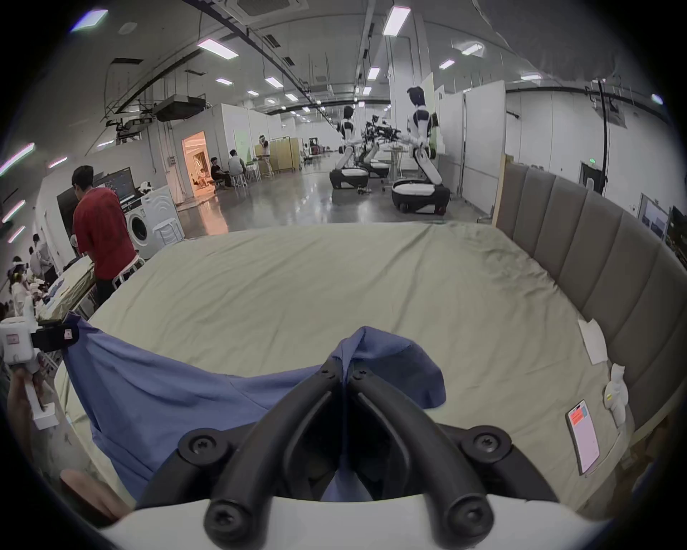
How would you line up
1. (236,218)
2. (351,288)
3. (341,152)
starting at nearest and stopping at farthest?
(351,288), (236,218), (341,152)

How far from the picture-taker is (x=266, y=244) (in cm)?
81.7

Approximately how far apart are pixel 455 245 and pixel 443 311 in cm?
37.9

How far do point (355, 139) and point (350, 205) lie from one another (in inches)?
58.49

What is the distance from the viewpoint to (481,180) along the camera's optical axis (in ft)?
7.130

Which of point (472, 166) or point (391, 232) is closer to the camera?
point (391, 232)

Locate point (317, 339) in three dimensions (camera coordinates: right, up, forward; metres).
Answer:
(-0.053, -0.134, 0.409)

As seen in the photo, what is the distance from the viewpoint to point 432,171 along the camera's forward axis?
2.133 meters

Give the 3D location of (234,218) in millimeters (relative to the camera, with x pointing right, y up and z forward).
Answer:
(-1813, 944, 3028)

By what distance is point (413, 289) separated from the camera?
522mm

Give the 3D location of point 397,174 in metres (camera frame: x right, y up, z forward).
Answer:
(1.294, 2.391, 4.357)

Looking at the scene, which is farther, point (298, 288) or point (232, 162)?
point (232, 162)

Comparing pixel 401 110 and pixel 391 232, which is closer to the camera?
pixel 391 232

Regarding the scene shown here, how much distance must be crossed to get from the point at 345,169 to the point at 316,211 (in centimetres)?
137.9

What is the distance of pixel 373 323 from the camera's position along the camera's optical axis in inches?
17.17

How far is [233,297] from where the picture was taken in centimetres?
53.7

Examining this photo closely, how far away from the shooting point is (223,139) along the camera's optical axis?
5.029 meters

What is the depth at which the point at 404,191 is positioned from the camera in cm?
225.0

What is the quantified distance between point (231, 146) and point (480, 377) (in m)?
7.920

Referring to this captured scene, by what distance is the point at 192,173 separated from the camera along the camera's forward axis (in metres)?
5.612

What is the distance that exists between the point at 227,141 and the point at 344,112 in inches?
183.62

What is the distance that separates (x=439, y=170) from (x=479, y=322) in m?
4.018

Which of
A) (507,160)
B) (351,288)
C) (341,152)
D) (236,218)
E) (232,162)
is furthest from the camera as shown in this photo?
(232,162)
